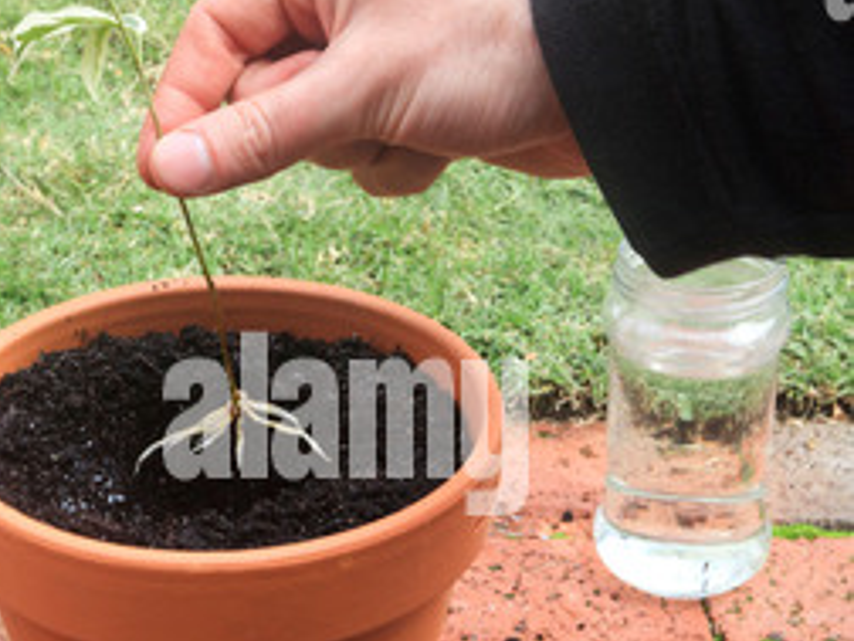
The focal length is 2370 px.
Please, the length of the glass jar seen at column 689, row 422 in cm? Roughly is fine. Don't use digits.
fourteen centimetres
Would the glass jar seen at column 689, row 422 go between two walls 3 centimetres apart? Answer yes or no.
no
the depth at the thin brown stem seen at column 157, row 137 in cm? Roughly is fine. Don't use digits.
seventy-four centimetres
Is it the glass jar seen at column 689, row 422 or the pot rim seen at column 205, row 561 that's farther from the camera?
the glass jar
